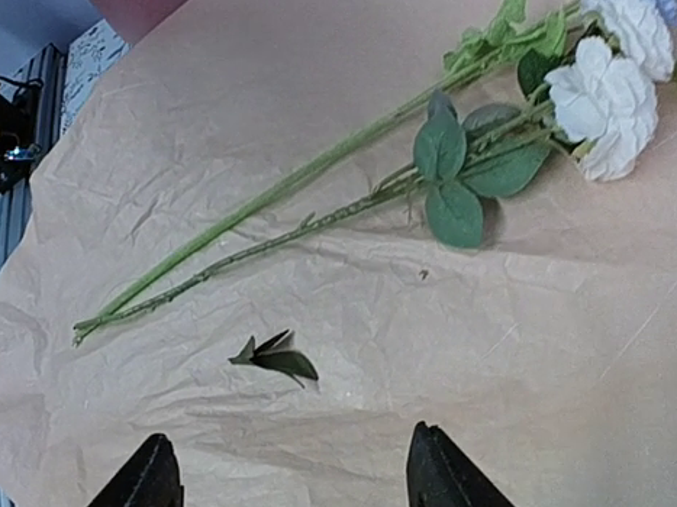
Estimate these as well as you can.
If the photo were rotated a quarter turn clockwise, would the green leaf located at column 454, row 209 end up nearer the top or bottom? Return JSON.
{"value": "bottom"}

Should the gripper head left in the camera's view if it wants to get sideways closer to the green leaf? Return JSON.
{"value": "no"}

